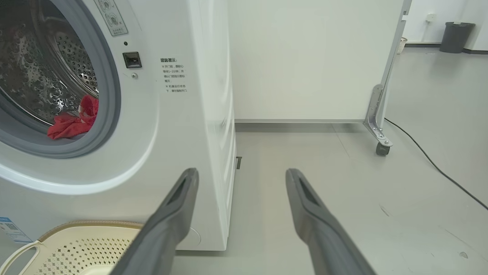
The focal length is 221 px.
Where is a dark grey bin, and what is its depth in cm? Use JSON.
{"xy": [455, 36], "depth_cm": 245.2}
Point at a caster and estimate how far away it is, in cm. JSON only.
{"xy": [381, 148], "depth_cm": 85.0}
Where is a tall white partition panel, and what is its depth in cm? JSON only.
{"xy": [306, 55], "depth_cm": 82.5}
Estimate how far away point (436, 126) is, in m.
1.030
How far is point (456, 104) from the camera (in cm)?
122.8
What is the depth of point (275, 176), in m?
0.813
